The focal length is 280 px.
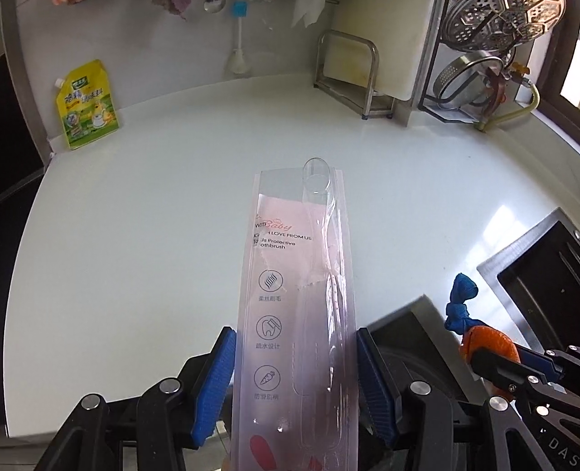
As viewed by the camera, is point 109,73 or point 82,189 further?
point 109,73

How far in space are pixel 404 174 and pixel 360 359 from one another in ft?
1.196

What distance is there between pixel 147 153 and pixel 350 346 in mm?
447

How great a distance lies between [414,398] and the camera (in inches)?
2.56

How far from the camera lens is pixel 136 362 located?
0.645ft

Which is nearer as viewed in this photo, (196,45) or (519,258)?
(519,258)

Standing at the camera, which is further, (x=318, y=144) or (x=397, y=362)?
(x=318, y=144)

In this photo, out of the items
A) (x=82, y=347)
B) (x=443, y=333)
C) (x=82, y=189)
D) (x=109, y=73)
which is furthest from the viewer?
(x=109, y=73)

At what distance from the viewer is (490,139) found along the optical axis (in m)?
0.583

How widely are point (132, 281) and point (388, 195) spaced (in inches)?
13.02

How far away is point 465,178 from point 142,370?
541 mm

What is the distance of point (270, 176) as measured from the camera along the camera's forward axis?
17.4 cm

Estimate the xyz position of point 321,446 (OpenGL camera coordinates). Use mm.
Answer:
(12, -83, -87)

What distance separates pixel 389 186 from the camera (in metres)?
0.375

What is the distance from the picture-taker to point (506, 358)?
0.114 m

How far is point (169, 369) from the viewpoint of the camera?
0.197 meters

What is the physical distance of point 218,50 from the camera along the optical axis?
1.655 ft

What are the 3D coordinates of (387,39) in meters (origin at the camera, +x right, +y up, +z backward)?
(0.176, 0.372, -0.401)

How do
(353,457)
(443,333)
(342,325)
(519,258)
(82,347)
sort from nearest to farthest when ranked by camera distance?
(353,457) → (342,325) → (82,347) → (443,333) → (519,258)

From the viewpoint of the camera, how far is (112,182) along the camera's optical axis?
36.4cm

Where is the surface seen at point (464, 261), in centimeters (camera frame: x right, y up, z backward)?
(21.3, -2.7, -29.1)

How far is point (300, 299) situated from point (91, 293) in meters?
0.248

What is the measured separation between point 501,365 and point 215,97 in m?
0.678
